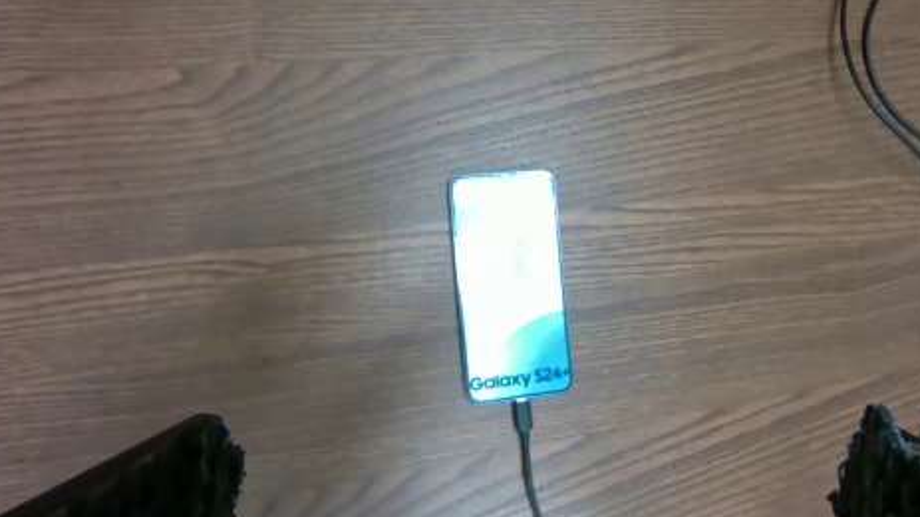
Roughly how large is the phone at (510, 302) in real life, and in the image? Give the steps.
Actual size ≈ 15.5 cm
Opposite edges: (500, 174), (519, 396)
Apparent size = √((519 − 500)² + (396 − 174)²) = 223 px
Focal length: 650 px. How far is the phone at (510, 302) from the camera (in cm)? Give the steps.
Depth = focal length × actual size / apparent size = 650 × 15.5 / 223 = 45.2 cm
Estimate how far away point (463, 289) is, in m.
0.446
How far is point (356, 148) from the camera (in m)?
0.443
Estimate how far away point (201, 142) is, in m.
0.419
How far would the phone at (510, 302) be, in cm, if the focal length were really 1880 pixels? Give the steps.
Depth = focal length × actual size / apparent size = 1880 × 15.5 / 223 = 130.7 cm
